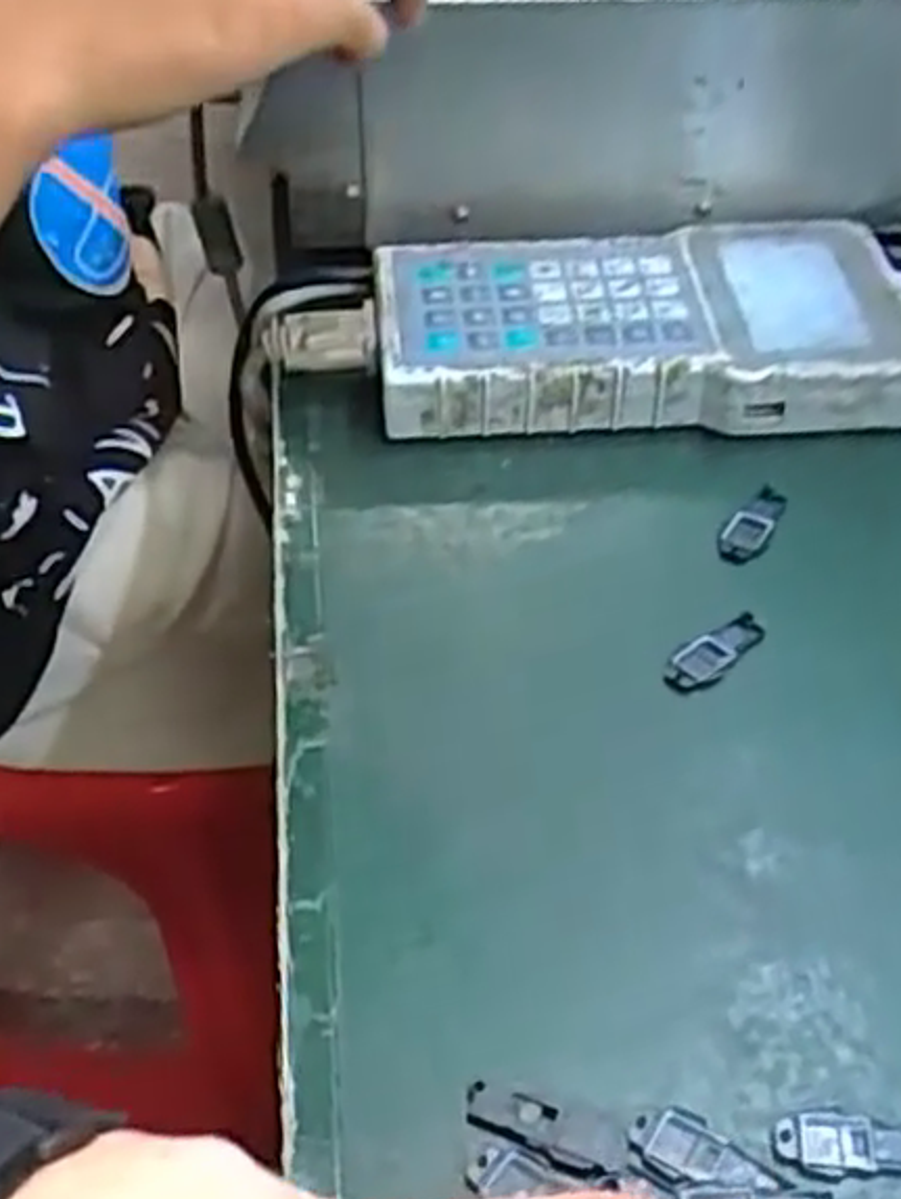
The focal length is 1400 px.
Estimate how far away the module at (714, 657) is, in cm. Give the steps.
Edges: (665, 683), (764, 627)
Actual size ~ 3.6 cm
Size in the image = sqrt((764 - 665)**2 + (683 - 627)**2) = 114 px
Depth = focal length * actual size / size in the image = 1400 * 3.6 / 114 = 44.2 cm
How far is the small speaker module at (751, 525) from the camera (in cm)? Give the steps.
Edges: (721, 559), (785, 496)
Actual size ~ 3.1 cm
Size in the image = sqrt((785 - 721)**2 + (559 - 496)**2) = 90 px
Depth = focal length * actual size / size in the image = 1400 * 3.1 / 90 = 48.2 cm
